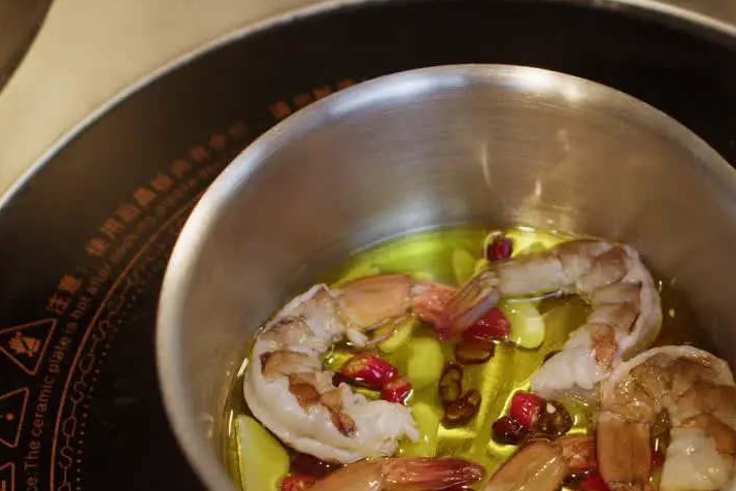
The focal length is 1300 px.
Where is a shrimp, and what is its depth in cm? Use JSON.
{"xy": [584, 279], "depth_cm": 37.6}
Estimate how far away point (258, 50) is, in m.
0.409
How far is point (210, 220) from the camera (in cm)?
32.7
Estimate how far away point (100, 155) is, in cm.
38.9
